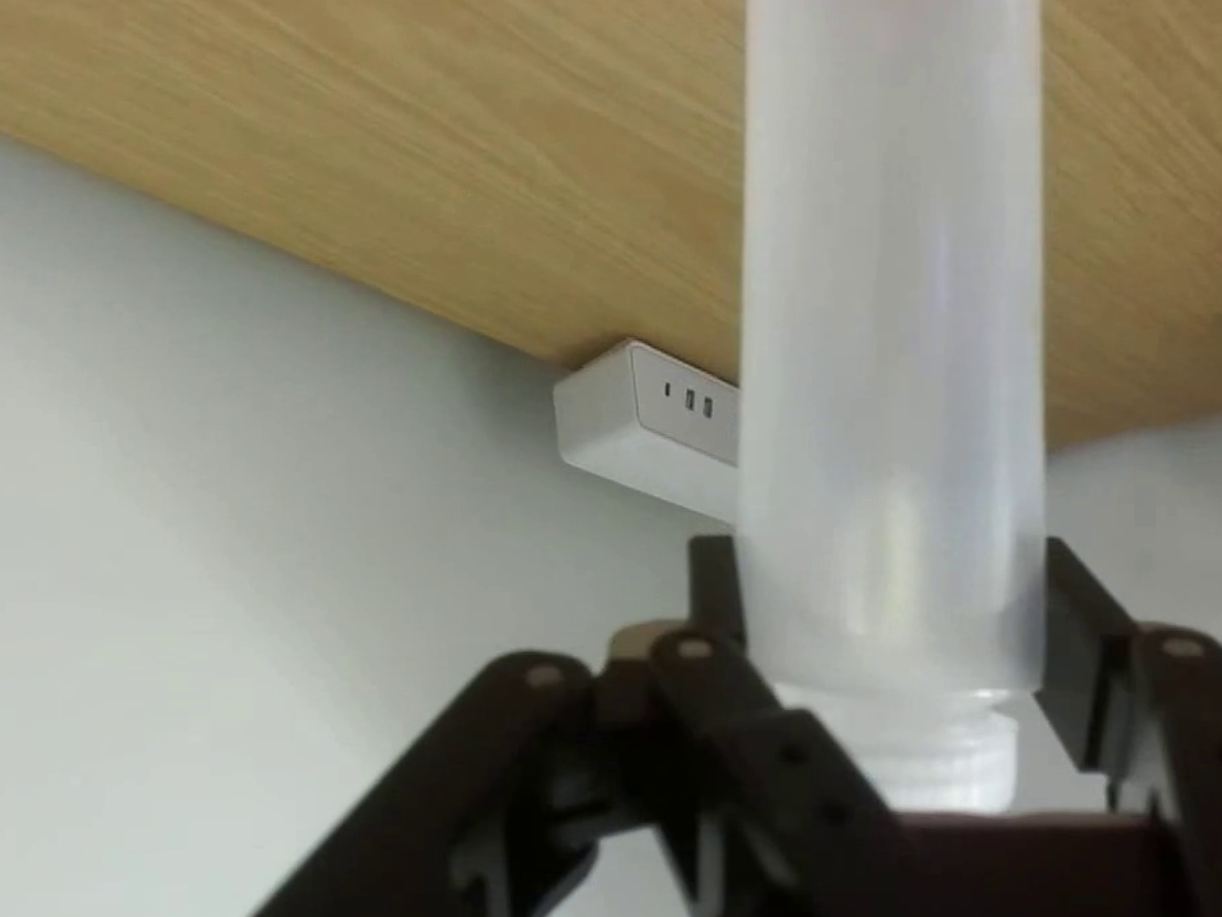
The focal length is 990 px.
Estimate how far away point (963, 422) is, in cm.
14.4
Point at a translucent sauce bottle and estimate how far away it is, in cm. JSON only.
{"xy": [893, 394], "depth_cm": 14.4}
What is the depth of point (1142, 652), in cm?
12.5
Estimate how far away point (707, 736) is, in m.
0.100
